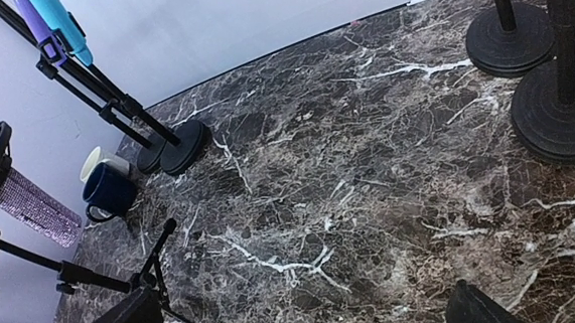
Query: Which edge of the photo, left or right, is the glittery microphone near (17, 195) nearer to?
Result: left
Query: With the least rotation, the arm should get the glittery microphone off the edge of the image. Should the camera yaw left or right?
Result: right
